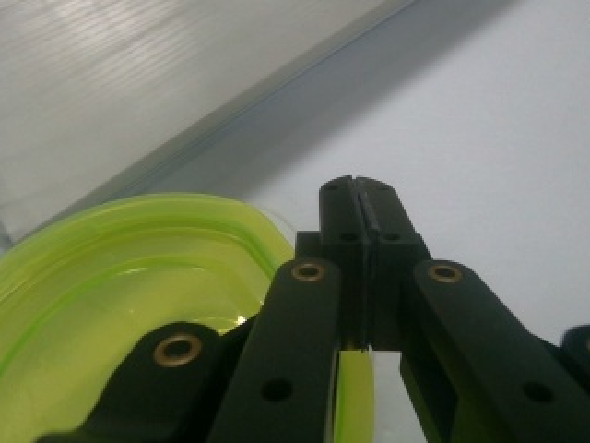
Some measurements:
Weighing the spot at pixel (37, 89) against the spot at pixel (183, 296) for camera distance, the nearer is the spot at pixel (183, 296).
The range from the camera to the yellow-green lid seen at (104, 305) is 15.7 centimetres.
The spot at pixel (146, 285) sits 16.3 centimetres from the camera.
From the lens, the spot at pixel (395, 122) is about 19.8 centimetres away.
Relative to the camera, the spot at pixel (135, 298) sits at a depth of 16.0 centimetres.
